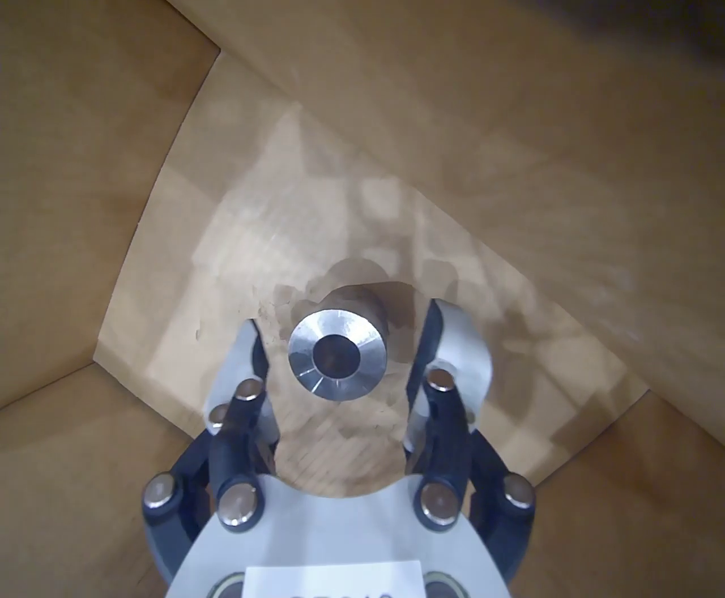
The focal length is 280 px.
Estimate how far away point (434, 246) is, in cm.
13.6
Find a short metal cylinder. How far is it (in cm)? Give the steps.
Location: (338, 345)
Endpoints: (289, 343), (386, 343)
Size in the image = 386 - 289 = 97 px
True size ≈ 3.5 cm
Depth = focal length * true size / size in the image = 280 * 3.5 / 97 = 10.1 cm
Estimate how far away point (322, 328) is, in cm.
9.8
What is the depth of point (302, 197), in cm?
13.9
